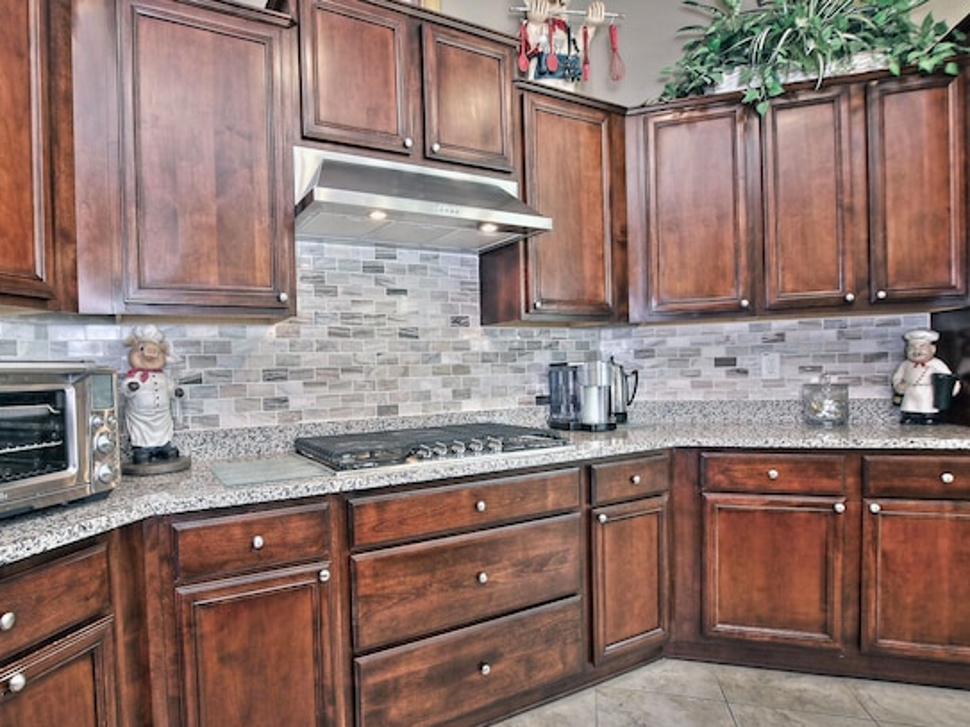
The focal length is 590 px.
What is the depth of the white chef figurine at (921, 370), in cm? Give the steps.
Edges: (925, 329), (925, 424)
True span ≈ 39.9 cm
Apparent span = 424 − 329 = 95 px
Distance = focal length × true span / apparent span = 590 × 39.9 / 95 = 247.8 cm
